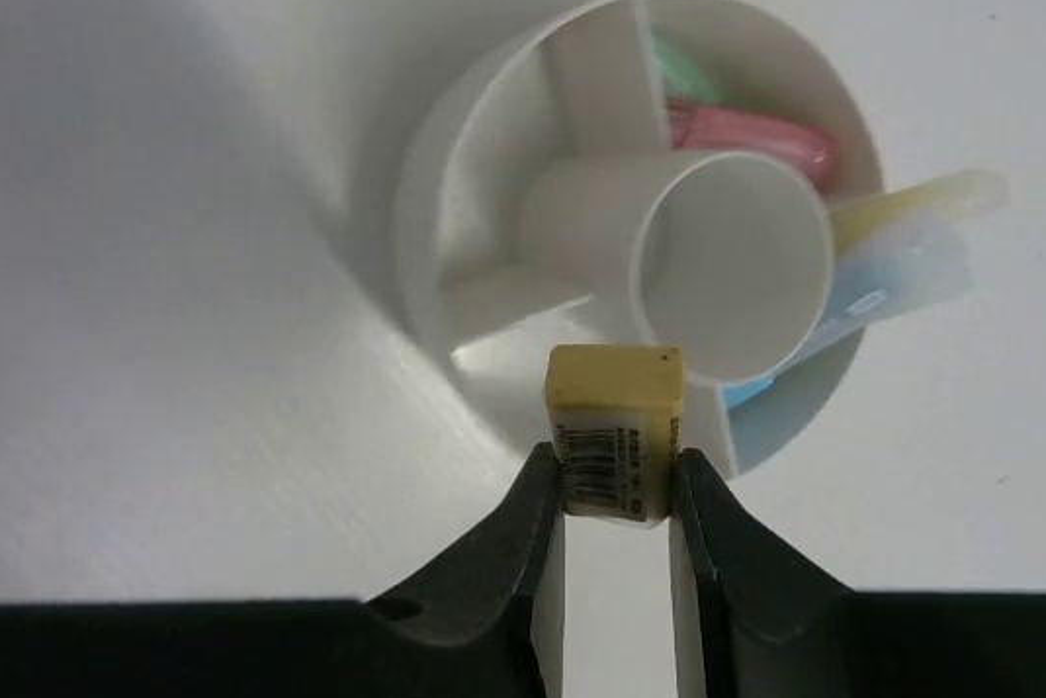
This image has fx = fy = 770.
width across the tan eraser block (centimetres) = 2.0
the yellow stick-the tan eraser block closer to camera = tan eraser block
